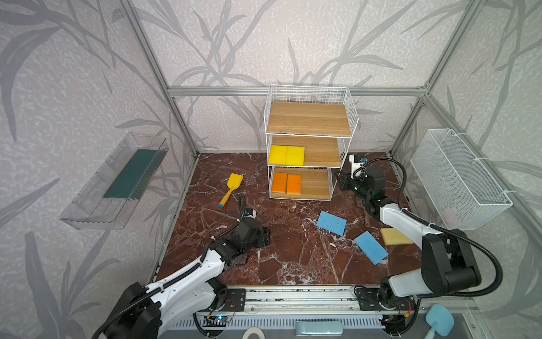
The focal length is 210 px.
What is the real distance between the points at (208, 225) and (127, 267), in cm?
31.1
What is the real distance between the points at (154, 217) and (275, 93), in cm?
74.3
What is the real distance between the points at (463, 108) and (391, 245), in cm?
61.1
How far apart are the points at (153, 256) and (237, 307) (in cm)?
44.5
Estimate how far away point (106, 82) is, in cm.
66.4
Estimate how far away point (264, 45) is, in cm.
83.8
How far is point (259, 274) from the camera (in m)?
0.81
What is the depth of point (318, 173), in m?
1.13
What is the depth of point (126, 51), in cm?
74.6
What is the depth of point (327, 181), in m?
1.10
